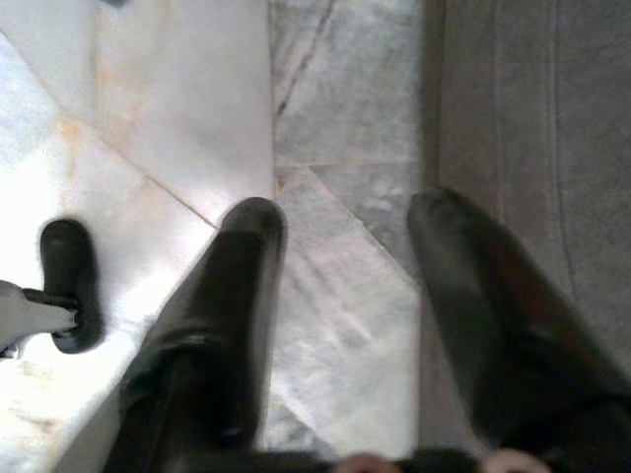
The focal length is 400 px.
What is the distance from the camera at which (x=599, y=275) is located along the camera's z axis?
26.4cm

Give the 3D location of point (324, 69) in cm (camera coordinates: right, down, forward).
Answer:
(1.4, -25.7, 63.2)

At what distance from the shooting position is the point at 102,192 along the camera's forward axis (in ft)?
1.97

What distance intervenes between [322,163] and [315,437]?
1.519ft

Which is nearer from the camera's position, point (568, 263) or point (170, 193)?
point (568, 263)

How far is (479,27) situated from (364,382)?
552 mm

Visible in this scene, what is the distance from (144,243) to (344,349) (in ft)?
1.20

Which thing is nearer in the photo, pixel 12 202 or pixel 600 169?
pixel 600 169

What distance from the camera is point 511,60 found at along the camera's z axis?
0.31 metres

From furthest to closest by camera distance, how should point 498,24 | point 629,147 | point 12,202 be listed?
1. point 12,202
2. point 498,24
3. point 629,147

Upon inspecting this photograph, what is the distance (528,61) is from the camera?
0.956 feet

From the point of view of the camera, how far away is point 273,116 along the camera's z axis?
0.62 meters

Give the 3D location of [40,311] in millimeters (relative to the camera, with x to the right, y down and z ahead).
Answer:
(-339, 99, 491)

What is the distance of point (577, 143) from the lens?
264 millimetres

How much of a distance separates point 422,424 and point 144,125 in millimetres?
661

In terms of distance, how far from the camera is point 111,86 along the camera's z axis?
1.941 ft

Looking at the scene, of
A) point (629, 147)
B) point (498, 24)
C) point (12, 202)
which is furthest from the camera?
point (12, 202)

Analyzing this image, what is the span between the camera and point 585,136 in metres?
0.26

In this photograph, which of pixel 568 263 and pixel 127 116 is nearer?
pixel 568 263

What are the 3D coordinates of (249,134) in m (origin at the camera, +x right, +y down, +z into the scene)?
(-0.102, -0.151, 0.620)

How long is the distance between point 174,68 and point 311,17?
228 millimetres

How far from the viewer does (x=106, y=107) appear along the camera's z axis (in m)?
0.59

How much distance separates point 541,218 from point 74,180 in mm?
611
